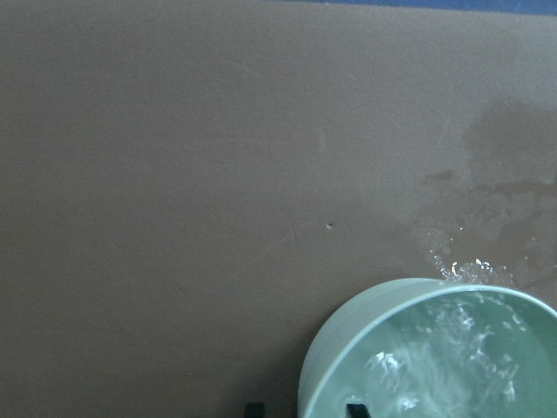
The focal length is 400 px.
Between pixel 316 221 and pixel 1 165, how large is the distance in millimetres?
123

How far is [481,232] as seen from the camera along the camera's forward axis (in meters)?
0.188

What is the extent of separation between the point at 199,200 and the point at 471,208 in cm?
12.2

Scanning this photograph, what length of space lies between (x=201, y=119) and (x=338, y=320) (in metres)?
0.102

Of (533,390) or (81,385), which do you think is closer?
(81,385)

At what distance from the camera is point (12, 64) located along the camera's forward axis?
14.6 cm

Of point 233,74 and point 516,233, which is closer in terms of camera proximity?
point 233,74

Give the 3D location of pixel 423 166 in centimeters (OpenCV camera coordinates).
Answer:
(6.4, -2.0, 17.9)

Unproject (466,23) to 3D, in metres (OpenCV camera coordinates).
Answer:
(0.081, -0.081, 0.174)

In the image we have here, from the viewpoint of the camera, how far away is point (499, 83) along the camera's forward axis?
0.180 metres

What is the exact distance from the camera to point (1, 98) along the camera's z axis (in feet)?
0.481

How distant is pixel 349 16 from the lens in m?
0.165

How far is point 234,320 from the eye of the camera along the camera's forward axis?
0.173 m

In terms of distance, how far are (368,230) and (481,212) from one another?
5.5 cm

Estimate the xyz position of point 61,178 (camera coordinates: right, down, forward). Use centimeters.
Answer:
(-8.3, -1.2, 15.4)

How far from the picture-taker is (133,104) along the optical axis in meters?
0.155

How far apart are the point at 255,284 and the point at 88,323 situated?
0.225 ft

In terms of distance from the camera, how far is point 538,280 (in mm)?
197

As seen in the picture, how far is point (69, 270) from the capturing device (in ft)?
0.520

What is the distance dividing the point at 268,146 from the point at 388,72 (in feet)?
0.197
